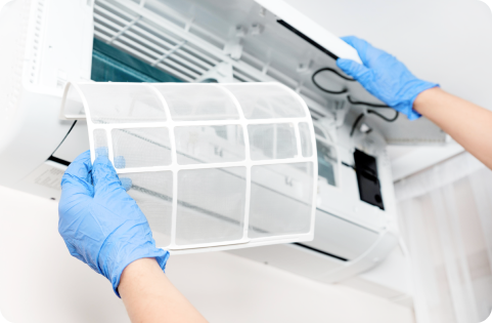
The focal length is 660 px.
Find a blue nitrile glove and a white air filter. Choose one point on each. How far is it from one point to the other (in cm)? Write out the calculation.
Blue nitrile glove: at (103, 219), depth ≈ 77.9 cm
White air filter: at (208, 159), depth ≈ 86.7 cm
Gap in the image plane ≈ 13.7 cm
Depth gap = 86.7 − 77.9 = 8.8 cm
Straight-line distance = √(gap in the image plane² + depth gap²) = √(13.7² + 8.8²) = 16.3 cm
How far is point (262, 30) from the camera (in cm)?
109.9
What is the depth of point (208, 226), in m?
0.857
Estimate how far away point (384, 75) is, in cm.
115.5
